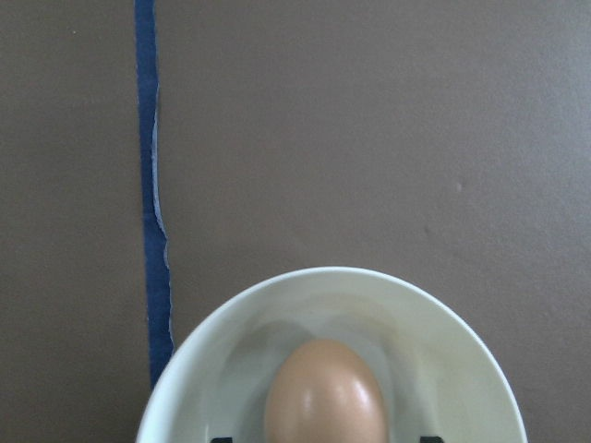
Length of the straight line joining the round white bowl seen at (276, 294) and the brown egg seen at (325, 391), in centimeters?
3.8
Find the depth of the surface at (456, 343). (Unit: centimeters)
15.9
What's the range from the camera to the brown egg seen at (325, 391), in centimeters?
15.1
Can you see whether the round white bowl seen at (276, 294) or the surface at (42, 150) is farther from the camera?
surface at (42, 150)
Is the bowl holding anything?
Yes, there is an egg in it.
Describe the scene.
A white bowl with a brown egg in it sits on a dark brownish-grey surface, cut off by the bottom of the photo. A dark blue strip with an uneven edge runs down the left side. Two small dark tips, probably the gripper's, show at the bottom edge on either side of the egg.
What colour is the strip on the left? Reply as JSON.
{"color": "blue"}
